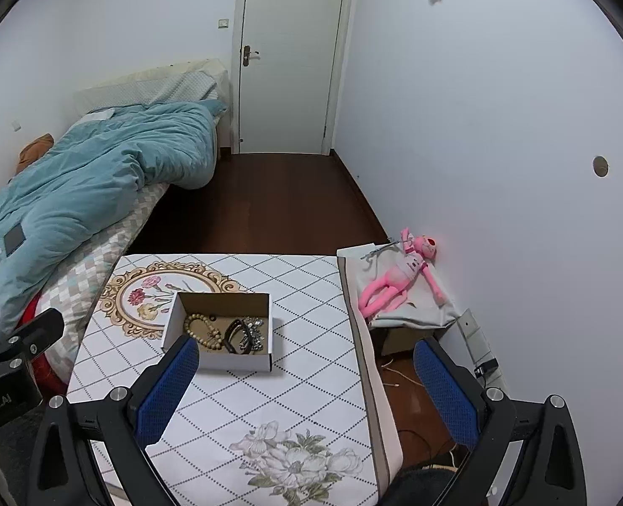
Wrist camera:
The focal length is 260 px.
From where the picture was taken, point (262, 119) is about 204.0cm away.
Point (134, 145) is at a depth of 67.2cm.
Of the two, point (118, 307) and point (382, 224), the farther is point (382, 224).
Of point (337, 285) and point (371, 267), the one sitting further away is point (371, 267).
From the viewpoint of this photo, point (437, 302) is 84.7cm away.
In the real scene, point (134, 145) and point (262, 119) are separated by 159.4cm, point to point.
